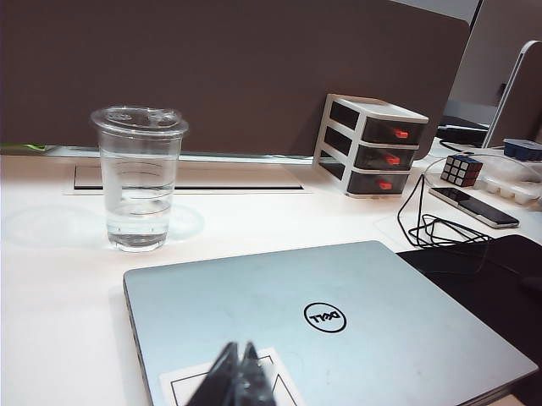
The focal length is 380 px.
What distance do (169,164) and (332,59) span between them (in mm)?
470

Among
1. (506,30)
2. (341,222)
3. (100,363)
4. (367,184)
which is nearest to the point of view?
(100,363)

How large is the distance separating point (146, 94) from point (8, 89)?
193mm

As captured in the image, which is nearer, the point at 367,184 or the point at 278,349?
the point at 278,349

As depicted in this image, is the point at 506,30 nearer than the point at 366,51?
No

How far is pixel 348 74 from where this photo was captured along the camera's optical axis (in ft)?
2.539

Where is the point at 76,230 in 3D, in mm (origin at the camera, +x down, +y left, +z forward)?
(31, 237, 454)

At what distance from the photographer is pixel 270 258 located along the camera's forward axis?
1.414 ft

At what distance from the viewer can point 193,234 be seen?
0.491 metres

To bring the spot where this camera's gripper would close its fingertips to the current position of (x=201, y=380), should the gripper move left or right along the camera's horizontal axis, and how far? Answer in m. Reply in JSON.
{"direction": "left", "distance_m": 0.045}

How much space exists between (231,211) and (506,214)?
54.1 cm

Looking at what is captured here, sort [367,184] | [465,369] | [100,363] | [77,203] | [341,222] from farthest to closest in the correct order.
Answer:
[367,184]
[341,222]
[77,203]
[465,369]
[100,363]

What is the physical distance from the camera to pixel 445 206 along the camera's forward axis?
2.496 feet

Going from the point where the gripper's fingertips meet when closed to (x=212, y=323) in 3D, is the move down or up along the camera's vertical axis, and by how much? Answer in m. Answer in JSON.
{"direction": "down", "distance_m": 0.063}

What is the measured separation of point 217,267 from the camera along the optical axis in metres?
0.398

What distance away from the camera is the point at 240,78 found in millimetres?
692

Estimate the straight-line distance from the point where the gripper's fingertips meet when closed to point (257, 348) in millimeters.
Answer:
227

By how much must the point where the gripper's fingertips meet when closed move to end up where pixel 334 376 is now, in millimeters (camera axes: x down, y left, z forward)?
(94, -52, 200)

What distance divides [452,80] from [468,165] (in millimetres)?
201

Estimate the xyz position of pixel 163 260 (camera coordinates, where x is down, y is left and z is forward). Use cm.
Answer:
(6.3, 12.7, 42.9)

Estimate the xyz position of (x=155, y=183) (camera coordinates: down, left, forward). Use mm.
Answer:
(-21, 129, 403)

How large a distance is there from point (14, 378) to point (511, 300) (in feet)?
1.689

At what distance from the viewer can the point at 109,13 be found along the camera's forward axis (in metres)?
0.572

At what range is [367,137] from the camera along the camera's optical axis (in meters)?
0.678

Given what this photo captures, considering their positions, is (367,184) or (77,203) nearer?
(77,203)

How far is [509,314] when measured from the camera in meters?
0.445

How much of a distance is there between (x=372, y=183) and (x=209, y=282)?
443 millimetres
